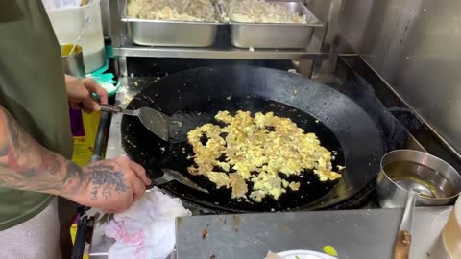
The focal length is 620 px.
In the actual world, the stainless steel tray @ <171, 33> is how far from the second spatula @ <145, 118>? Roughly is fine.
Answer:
1 ft.
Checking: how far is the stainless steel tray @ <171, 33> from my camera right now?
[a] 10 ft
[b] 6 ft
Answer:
b
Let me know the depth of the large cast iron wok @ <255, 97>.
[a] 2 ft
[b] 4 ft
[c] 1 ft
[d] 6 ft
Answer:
d
